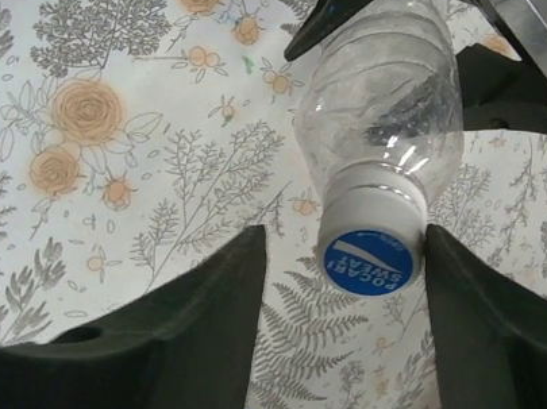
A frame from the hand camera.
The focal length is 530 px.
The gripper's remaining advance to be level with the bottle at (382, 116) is 4.2 centimetres.
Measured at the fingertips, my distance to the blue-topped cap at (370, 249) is 1.5 centimetres.
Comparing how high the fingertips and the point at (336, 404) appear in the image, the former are higher.
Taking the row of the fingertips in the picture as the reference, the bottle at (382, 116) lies above it.
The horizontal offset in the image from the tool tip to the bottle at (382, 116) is 1.2 centimetres right.
